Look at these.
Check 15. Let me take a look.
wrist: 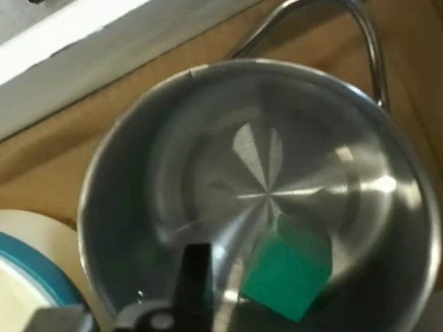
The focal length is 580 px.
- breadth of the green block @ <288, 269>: 31 mm.
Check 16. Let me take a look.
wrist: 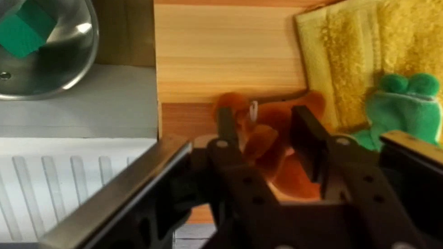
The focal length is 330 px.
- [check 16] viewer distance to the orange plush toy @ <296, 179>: 165 mm.
